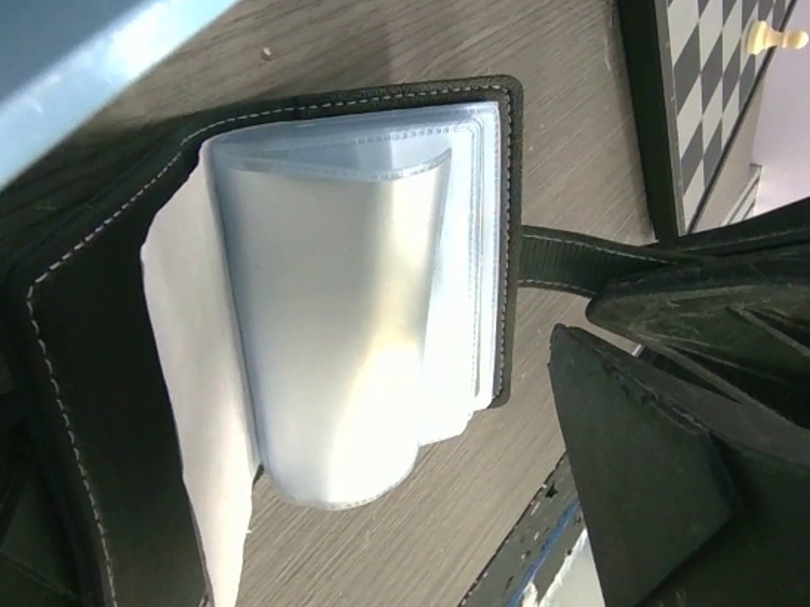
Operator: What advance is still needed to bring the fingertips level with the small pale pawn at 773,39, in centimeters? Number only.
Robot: 29.5
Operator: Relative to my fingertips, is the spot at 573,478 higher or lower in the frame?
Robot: lower
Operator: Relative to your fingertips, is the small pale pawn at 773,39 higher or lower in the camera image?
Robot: higher
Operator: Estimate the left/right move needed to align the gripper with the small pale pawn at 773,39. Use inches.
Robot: right by 10.5
